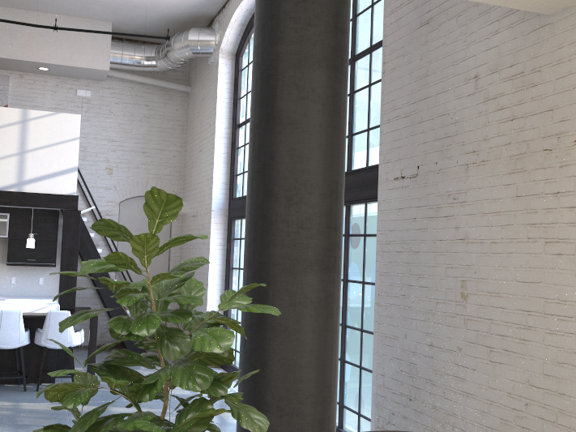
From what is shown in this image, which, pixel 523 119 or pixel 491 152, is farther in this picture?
pixel 491 152

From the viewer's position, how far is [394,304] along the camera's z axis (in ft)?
17.1

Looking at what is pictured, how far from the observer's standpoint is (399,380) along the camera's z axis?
5.07 m

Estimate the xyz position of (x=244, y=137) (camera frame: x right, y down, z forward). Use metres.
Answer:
(-0.64, -1.15, 10.46)

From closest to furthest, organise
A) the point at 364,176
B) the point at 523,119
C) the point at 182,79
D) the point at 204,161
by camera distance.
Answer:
1. the point at 523,119
2. the point at 364,176
3. the point at 204,161
4. the point at 182,79

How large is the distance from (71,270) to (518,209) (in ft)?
23.3

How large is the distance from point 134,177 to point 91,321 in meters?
4.37

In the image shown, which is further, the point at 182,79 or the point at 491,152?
the point at 182,79

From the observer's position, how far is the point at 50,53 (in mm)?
11455

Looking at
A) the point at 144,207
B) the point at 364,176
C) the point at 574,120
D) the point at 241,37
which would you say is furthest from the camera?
the point at 241,37

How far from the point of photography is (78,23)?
38.1ft

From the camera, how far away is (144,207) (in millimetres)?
1520

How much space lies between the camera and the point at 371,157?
6.42 m

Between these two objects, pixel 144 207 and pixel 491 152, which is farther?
pixel 491 152

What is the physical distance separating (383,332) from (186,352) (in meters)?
3.98

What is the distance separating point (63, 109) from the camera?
12290 millimetres

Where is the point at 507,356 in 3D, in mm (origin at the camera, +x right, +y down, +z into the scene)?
(1203, 768, 3949)

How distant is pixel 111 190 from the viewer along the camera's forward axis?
12.5 metres

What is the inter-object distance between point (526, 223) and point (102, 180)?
9.74m

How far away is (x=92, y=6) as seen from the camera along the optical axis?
11084 mm

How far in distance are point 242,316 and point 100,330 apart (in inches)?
362

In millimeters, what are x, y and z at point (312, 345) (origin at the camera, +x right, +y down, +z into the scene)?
(122, 651, 3618)

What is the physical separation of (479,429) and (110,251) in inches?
367
